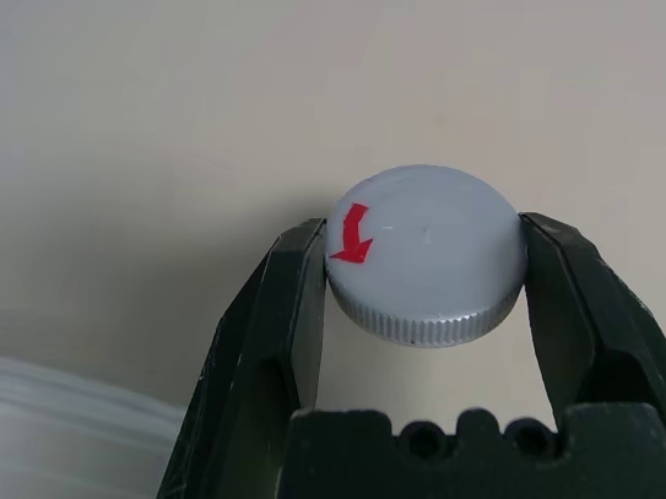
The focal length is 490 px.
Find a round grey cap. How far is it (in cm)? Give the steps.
Pixel: (426, 248)
Endpoints: (324, 255), (526, 255)
Apparent size = 526 - 324 = 202 px
Real size ~ 4.7 cm
Depth = focal length * real size / apparent size = 490 * 4.7 / 202 = 11.4 cm
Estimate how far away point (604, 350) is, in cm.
7.5
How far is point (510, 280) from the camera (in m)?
0.109
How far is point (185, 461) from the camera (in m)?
0.063
